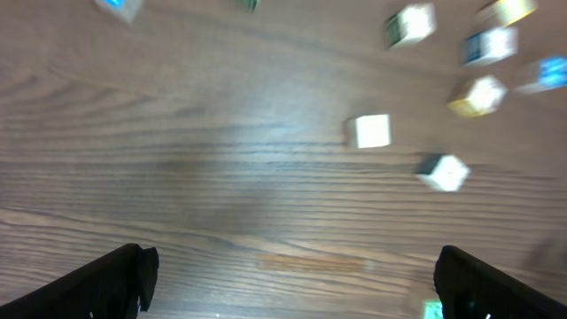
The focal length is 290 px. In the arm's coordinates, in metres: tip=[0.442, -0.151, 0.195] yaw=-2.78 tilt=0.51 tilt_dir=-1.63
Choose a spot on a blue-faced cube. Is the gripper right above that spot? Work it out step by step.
Blue-faced cube: at (544, 74)
Where the gripper would land: (239, 193)
Gap right in the image ≈ 0.347 m
Gap up in the image ≈ 0.135 m
Image right, in the arm's axes = (cos(yaw), sin(yaw)) = (cos(-2.78), sin(-2.78)) = (-0.935, -0.354)
Image up, in the arm's axes = (-sin(yaw), cos(yaw)) = (0.354, -0.935)
Move = gap right * image right + gap up * image up = 0.347 * (-0.935, -0.354) + 0.135 * (0.354, -0.935) = (-0.277, -0.249) m
Goal = tip + move = (0.442, -0.151) + (-0.277, -0.249) = (0.165, -0.400) m
Length of the move = sqrt((-0.277)^2 + (-0.249)^2) = 0.372 m
Lined up (within 0.02 m)? 0.372 >= 0.02, so no
